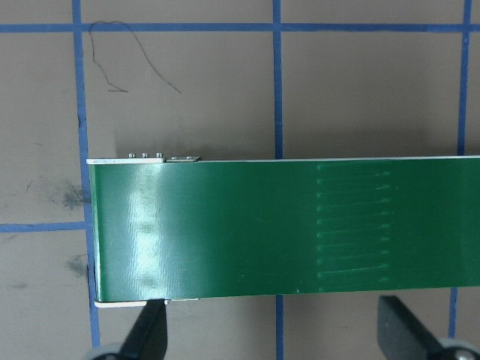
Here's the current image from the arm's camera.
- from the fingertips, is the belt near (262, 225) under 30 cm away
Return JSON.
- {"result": true}
